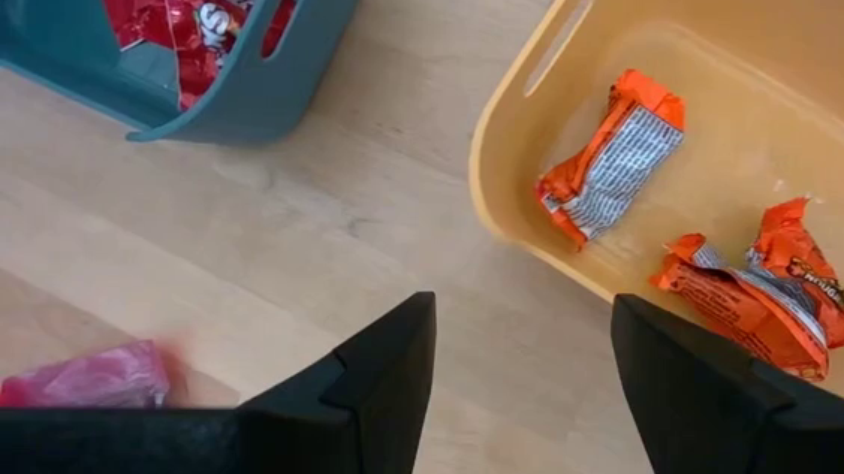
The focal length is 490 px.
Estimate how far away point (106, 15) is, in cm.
25.2
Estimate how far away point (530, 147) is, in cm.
20.9
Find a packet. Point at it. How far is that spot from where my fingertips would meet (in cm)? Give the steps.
Where the fingertips would meet: at (529, 307), depth ≈ 10.9 cm
Packet: at (590, 186), depth ≈ 20.8 cm
Forward = object depth − fingertip depth = 20.8 − 10.9 = 9.9 cm
Right of the fingertips ≈ 3.6 cm
Down from the fingertips ≈ -3.5 cm
Total distance = √(forward² + right² + down²) = √(9.9² + 3.6² + (-3.5)²) = 11.1 cm
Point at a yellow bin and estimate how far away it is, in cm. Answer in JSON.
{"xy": [799, 42], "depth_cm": 19.4}
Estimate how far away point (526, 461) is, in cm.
22.2
